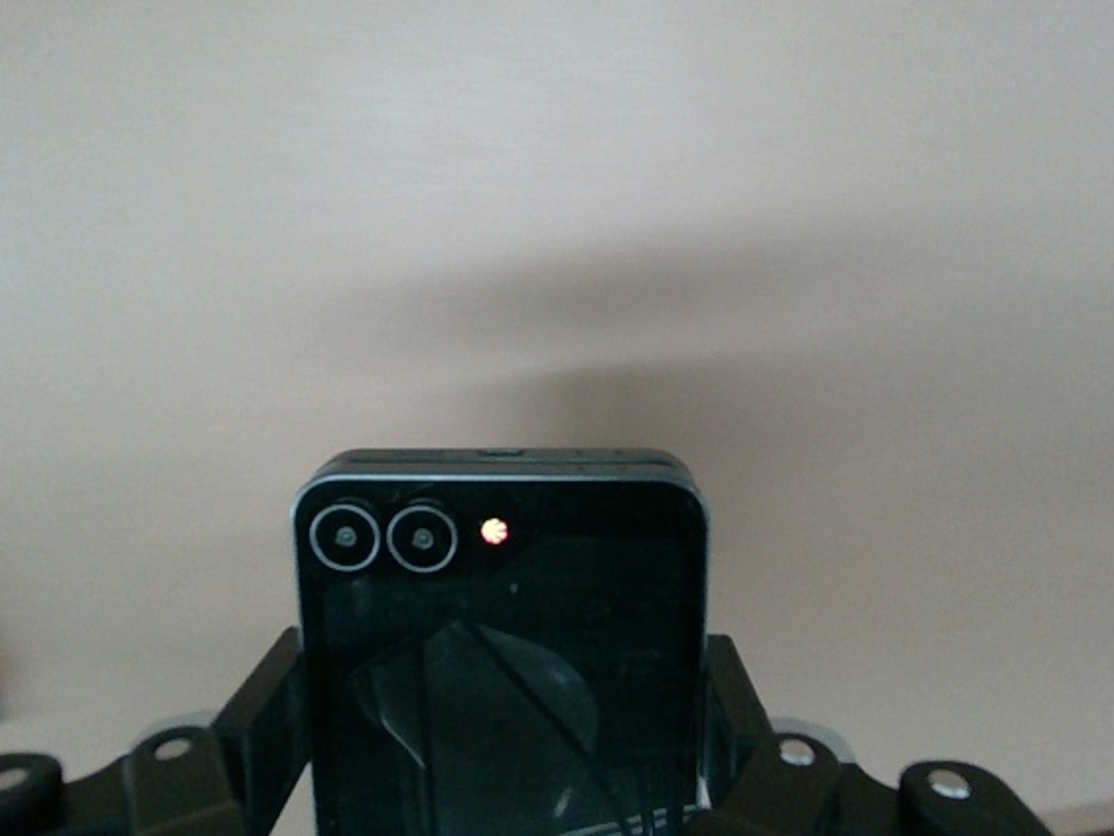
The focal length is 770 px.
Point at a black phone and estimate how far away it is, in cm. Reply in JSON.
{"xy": [503, 600], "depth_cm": 13.1}
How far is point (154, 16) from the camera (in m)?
0.270
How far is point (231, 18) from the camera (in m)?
0.270
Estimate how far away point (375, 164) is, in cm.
28.1
